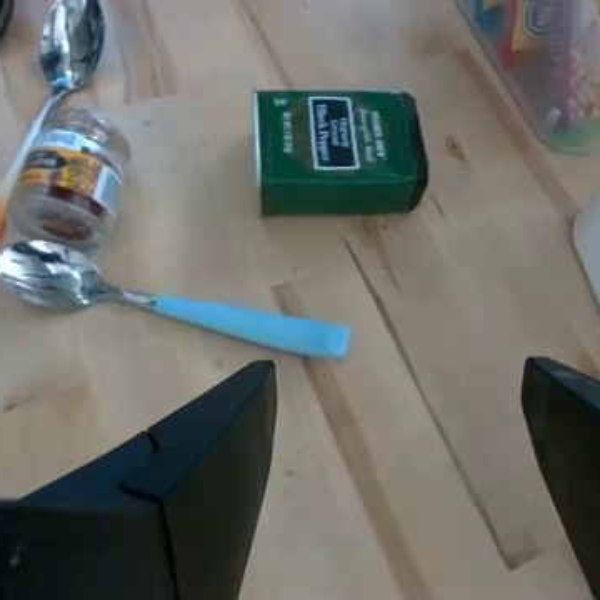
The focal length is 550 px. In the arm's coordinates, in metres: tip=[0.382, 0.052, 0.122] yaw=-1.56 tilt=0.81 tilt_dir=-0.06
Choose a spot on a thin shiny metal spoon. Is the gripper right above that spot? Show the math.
Thin shiny metal spoon: at (47, 272)
Where the gripper would land: (365, 478)
Error right in the picture ≈ -0.135 m
Error up in the picture ≈ 0.078 m
Picture right, in the arm's axes = (cos(yaw), sin(yaw)) = (cos(-1.56), sin(-1.56)) = (0.011, -1.000)
Picture up, in the arm's axes = (-sin(yaw), cos(yaw)) = (1.000, 0.011)
Move = error right × picture right + error up × picture up = -0.135 × (0.011, -1.000) + 0.078 × (1.000, 0.011) = (0.077, 0.136) m
New position = tip + move = (0.382, 0.052) + (0.077, 0.136) = (0.459, 0.188) m
Length of the move = √(0.077² + 0.136²) = 0.156 m
Lined up (within 0.02 m)? 0.156 ≥ 0.02, so no
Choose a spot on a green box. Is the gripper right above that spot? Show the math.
Green box: at (339, 139)
Where the gripper would land: (365, 478)
Error right in the picture ≈ -0.014 m
Error up in the picture ≈ 0.151 m
Picture right, in the arm's axes = (cos(yaw), sin(yaw)) = (cos(-1.56), sin(-1.56)) = (0.011, -1.000)
Picture up, in the arm's axes = (-sin(yaw), cos(yaw)) = (1.000, 0.011)
Move = error right × picture right + error up × picture up = -0.014 × (0.011, -1.000) + 0.151 × (1.000, 0.011) = (0.151, 0.016) m
New position = tip + move = (0.382, 0.052) + (0.151, 0.016) = (0.533, 0.068) m
Length of the move = √(0.151² + 0.016²) = 0.152 m
Lined up (within 0.02 m)? 0.152 ≥ 0.02, so no
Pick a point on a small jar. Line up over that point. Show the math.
Small jar: at (65, 209)
Where the gripper would land: (365, 478)
Error right in the picture ≈ -0.127 m
Error up in the picture ≈ 0.099 m
Picture right, in the arm's axes = (cos(yaw), sin(yaw)) = (cos(-1.56), sin(-1.56)) = (0.011, -1.000)
Picture up, in the arm's axes = (-sin(yaw), cos(yaw)) = (1.000, 0.011)
Move = error right × picture right + error up × picture up = -0.127 × (0.011, -1.000) + 0.099 × (1.000, 0.011) = (0.098, 0.128) m
New position = tip + move = (0.382, 0.052) + (0.098, 0.128) = (0.480, 0.180) m
Length of the move = √(0.098² + 0.128²) = 0.161 m
Lined up before moving (within 0.02 m)? 0.161 ≥ 0.02, so no
